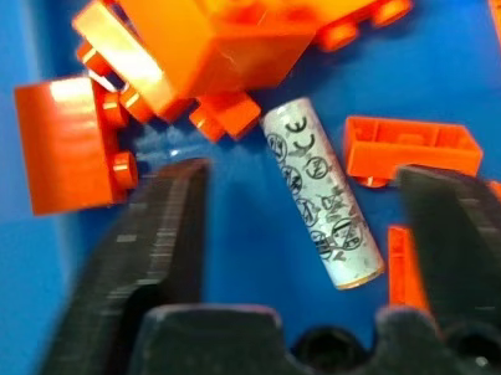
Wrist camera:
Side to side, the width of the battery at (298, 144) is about 1.4 centimeters.
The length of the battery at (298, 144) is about 5.0 centimeters.
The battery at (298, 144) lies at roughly 12.4 centimeters from the camera.
